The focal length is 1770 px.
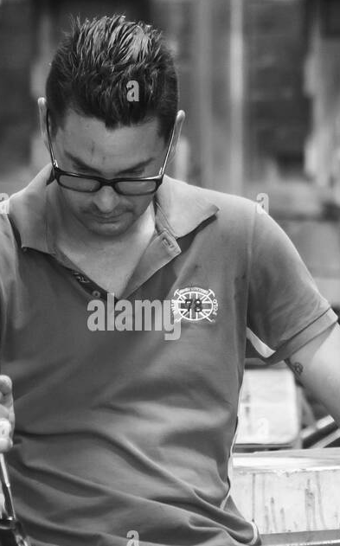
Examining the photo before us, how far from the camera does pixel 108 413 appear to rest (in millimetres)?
3129

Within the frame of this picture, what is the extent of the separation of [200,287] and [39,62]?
6998mm

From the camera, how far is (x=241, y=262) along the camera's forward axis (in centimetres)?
328

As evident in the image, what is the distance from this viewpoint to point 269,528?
4010mm

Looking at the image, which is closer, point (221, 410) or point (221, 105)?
point (221, 410)

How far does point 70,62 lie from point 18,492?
75 cm

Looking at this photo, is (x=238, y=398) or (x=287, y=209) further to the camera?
(x=287, y=209)

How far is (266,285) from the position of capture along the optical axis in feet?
10.8

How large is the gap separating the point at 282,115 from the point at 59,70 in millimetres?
6964

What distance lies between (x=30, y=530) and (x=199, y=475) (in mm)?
324

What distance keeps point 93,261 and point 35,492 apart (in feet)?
1.44

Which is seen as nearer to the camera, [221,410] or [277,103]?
[221,410]

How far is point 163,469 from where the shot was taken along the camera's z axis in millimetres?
3085

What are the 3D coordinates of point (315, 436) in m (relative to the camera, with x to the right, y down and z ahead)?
(0.43, 0.49, 5.28)

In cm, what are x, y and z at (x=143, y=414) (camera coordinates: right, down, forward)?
(-5, 25, 314)

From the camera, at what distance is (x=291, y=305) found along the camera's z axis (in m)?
3.28

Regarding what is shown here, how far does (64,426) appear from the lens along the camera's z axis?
3103 mm

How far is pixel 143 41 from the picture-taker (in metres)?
3.03

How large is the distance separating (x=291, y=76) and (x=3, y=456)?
717 centimetres

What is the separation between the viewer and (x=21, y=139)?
9.90 meters

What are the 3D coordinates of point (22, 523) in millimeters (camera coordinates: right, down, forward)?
(-253, 427, 3012)
